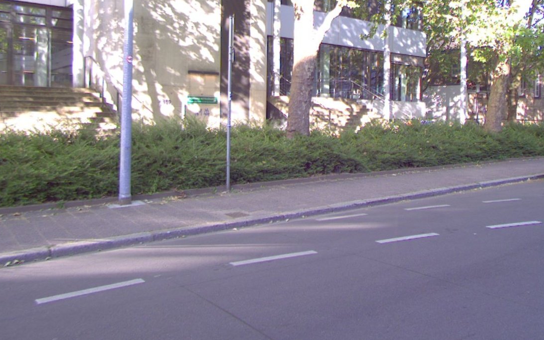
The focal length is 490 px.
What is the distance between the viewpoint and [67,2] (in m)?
19.2

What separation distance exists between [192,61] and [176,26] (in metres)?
1.32

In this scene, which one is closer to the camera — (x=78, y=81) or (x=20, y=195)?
(x=20, y=195)

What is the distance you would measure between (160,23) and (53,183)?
1021 centimetres

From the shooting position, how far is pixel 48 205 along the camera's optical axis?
7.69 m

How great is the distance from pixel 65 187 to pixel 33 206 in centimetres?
55

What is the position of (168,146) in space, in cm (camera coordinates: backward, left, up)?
(-946, 196, 44)

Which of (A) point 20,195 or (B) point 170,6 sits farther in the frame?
(B) point 170,6

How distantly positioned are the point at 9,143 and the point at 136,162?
2.04 m

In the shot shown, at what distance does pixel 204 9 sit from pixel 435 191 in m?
11.3

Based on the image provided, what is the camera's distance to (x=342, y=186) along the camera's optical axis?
1020 cm

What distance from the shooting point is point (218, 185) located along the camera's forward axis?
9.47m

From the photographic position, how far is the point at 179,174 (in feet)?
30.2

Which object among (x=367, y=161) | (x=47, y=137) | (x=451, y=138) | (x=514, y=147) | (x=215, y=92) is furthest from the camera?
(x=215, y=92)

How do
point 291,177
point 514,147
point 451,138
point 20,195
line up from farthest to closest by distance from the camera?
1. point 514,147
2. point 451,138
3. point 291,177
4. point 20,195

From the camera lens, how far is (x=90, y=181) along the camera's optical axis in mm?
8154

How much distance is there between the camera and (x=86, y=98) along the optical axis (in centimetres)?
1577

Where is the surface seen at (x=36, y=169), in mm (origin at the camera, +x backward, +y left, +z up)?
(-7658, 3548, 22)

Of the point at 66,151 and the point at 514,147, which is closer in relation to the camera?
the point at 66,151

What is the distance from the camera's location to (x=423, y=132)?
1510 cm

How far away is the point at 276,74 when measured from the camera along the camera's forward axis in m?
21.2

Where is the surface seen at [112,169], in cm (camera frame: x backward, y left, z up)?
(-866, 274, 2)

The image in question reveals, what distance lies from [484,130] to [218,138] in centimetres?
1005
